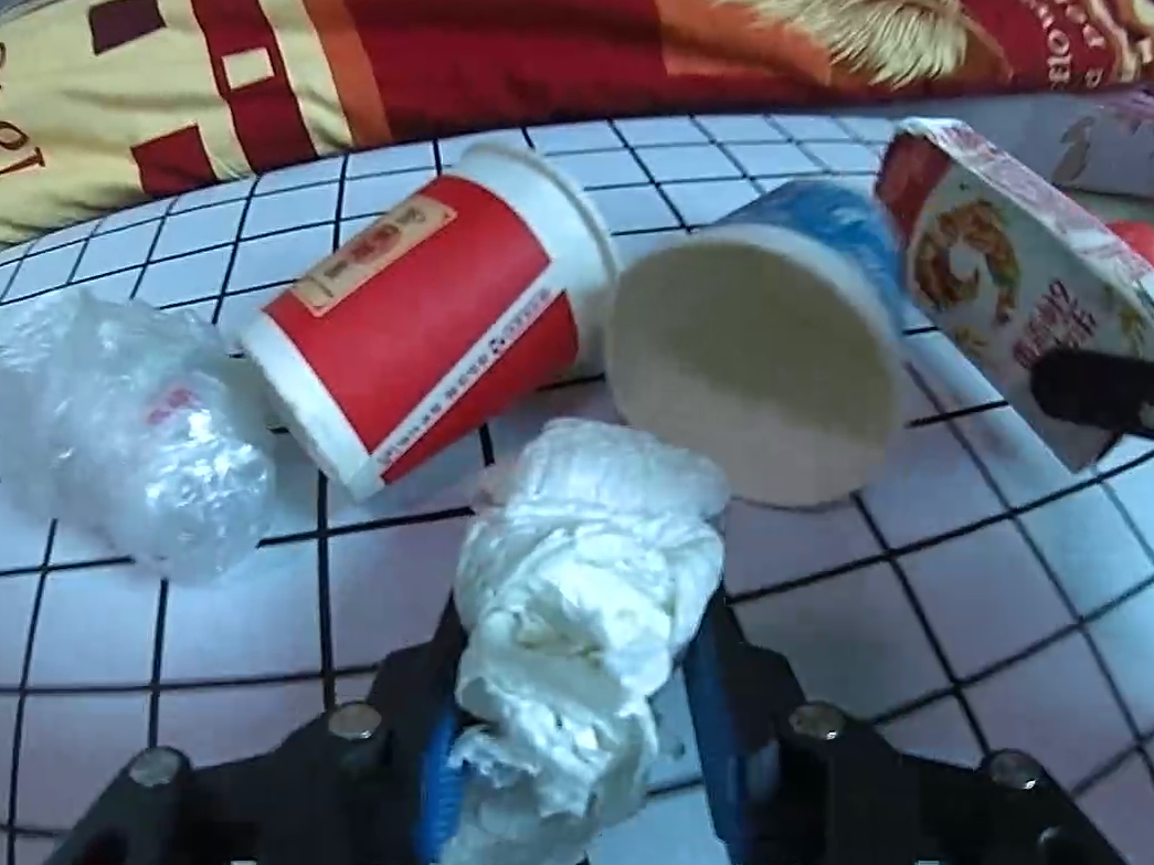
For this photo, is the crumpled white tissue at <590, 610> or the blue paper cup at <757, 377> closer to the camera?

the crumpled white tissue

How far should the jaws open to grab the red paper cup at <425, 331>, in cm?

5.5 cm

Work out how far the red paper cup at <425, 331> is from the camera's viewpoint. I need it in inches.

5.6 in

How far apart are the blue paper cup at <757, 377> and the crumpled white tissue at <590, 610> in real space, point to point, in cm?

7.9 cm

